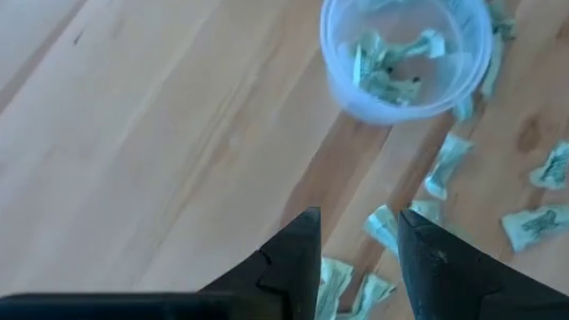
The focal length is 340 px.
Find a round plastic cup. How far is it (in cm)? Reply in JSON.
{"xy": [406, 17], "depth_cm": 29.9}
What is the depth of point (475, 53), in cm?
21.8
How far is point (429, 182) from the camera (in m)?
0.275
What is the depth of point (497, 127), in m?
0.297
